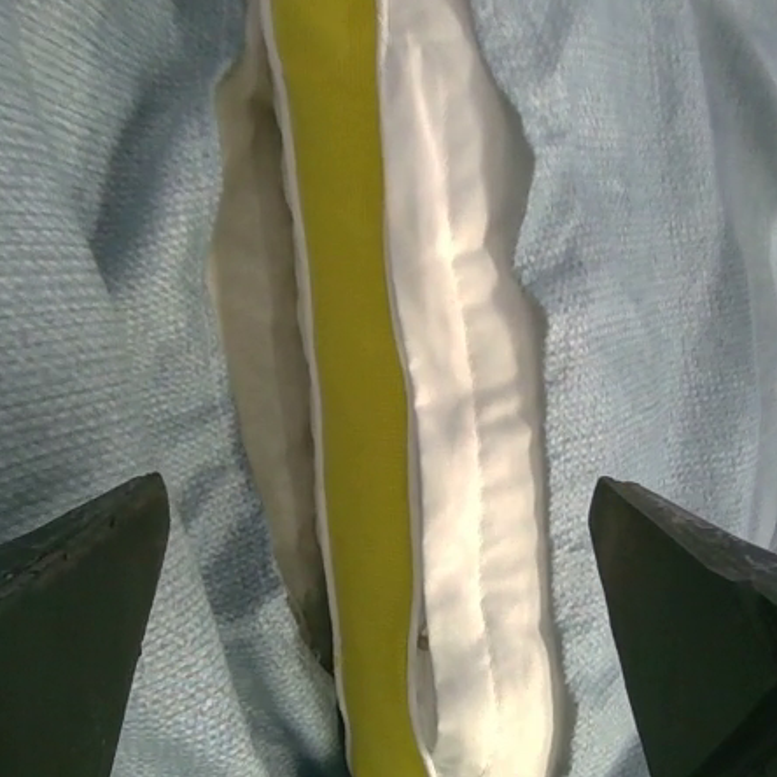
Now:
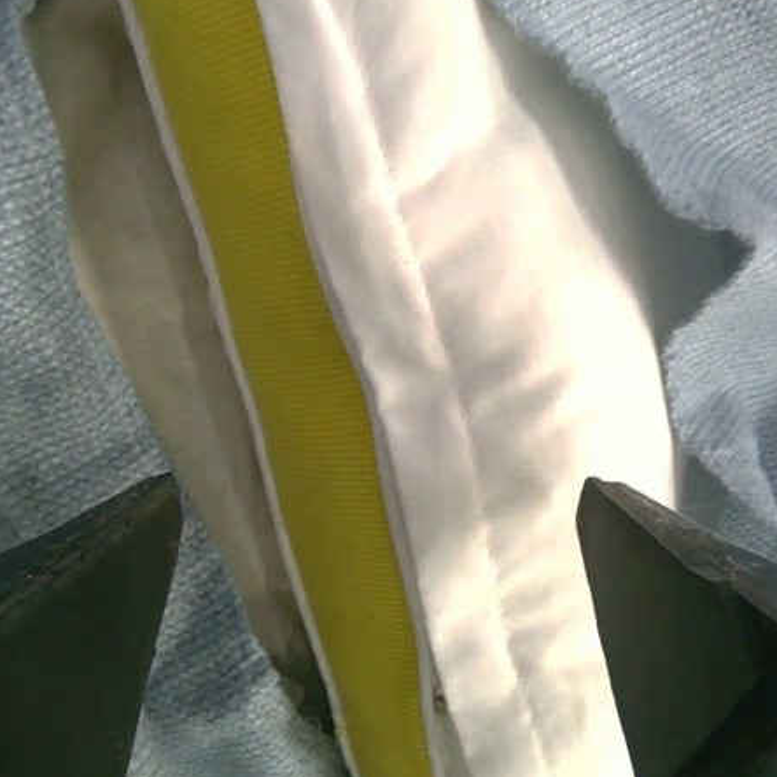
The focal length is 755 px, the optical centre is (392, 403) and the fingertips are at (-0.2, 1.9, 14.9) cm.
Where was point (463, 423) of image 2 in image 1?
[475, 425]
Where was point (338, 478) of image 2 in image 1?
[375, 456]
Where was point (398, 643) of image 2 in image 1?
[397, 594]
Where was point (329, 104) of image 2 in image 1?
[418, 185]
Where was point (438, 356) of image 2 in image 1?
[464, 373]
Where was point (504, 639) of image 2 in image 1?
[479, 597]
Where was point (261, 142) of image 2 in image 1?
[362, 201]
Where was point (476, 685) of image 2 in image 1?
[453, 627]
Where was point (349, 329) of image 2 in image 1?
[404, 345]
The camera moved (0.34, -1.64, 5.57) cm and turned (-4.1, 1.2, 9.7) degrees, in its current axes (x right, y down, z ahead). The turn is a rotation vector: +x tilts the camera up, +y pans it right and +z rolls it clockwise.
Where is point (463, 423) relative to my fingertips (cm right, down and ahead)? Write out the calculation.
Same point in image 1: (475, 425)
Lens distortion: small
With the camera's turn undone = (475, 425) rotated by (4.1, -1.2, -9.7) degrees = (457, 358)
Shift in y = 358 - 423 = -65 px
Pixels from centre = 358 - 403 = -45 px
Depth = (focal length × move down - pixels from centre × move ahead) / shift = (755 × (-1.64) - (-45) × 5.57) / (-65) = (-1238.2 - (-250.65)) / (-65) = -987.55 / (-65) = 15.2 cm
Right of the camera = (x - centre x) × depth / focal length = (463 - 392) × 15.2 / 755 = 1.4 cm
Down from the camera = (y - centre y) × depth / focal length = (423 - 403) × 15.2 / 755 = 0.4 cm
From the fingertips = (right, down, depth) - fingertips = (1.4, 0.4, 15.2) - (-0.2, 1.9, 14.9) = (1.6, -1.5, 0.3) cm
Is that point where the fingertips would close? maybe
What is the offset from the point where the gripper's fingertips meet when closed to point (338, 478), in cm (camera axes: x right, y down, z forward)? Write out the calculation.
Same point in image 1: (375, 456)
Lens distortion: small
With the camera's turn undone = (375, 456) rotated by (4.1, -1.2, -9.7) degrees = (364, 406)
Shift in y = 406 - 478 = -72 px
Pixels from centre = 406 - 403 = 3 px
Depth = (focal length × move down - pixels from centre × move ahead) / shift = (755 × (-1.64) - 3 × 5.57) / (-72) = (-1238.2 - 16.71) / (-72) = -1254.91 / (-72) = 17.4 cm
Right of the camera = (x - centre x) × depth / focal length = (338 - 392) × 17.4 / 755 = -1.2 cm
Down from the camera = (y - centre y) × depth / focal length = (478 - 403) × 17.4 / 755 = 1.7 cm
From the fingertips = (right, down, depth) - fingertips = (-1.2, 1.7, 17.4) - (-0.2, 1.9, 14.9) = (-1.0, -0.2, 2.5) cm
Is that point where the fingertips would close? no
